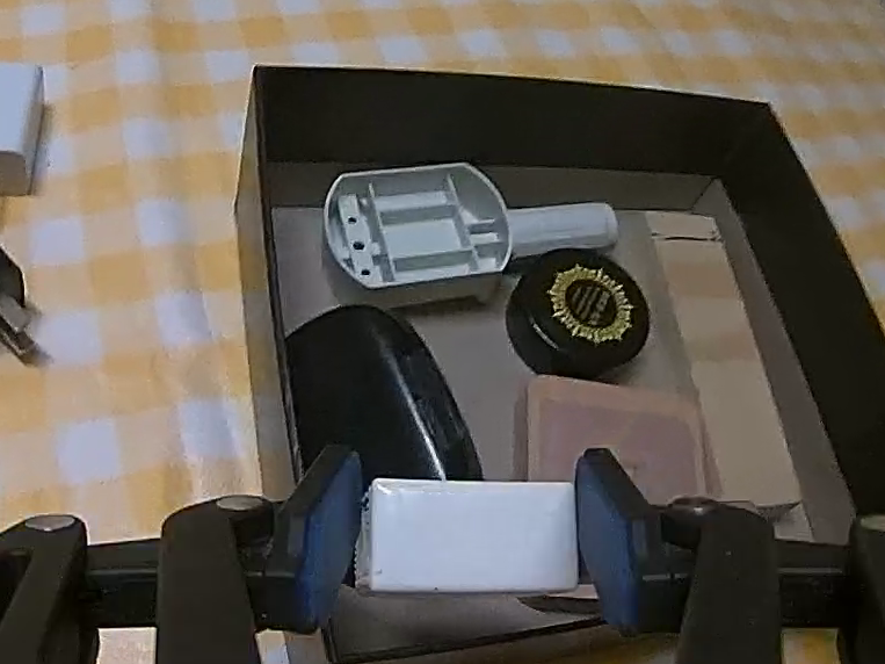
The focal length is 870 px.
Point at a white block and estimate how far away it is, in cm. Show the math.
Location: (428, 535)
Edges: (467, 593), (468, 482)
Apparent size = sqrt((468 - 467)^2 + (593 - 482)^2) = 111 px
Real size ≈ 1.9 cm
Depth = focal length * real size / apparent size = 870 * 1.9 / 111 = 14.9 cm
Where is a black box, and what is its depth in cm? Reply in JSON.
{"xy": [635, 148], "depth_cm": 32.5}
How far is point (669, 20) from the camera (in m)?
0.452
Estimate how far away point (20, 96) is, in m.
0.278
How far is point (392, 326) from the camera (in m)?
0.258
